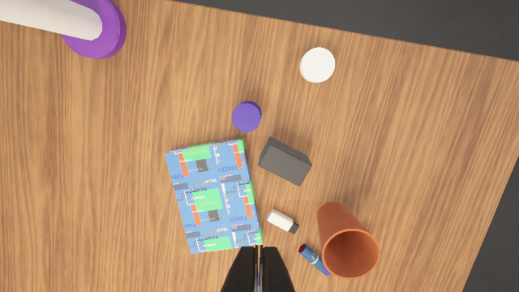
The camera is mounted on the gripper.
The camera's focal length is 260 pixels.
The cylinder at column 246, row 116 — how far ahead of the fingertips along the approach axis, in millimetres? 236 mm
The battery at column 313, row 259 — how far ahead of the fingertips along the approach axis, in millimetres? 266 mm
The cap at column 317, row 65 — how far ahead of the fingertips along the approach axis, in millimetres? 257 mm
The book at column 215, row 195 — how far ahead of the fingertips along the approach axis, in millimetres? 264 mm
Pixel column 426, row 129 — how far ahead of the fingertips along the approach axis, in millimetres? 278 mm
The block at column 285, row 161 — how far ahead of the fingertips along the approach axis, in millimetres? 229 mm
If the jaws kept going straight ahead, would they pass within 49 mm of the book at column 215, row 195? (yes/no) no
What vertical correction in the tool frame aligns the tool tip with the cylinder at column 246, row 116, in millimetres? 51 mm up
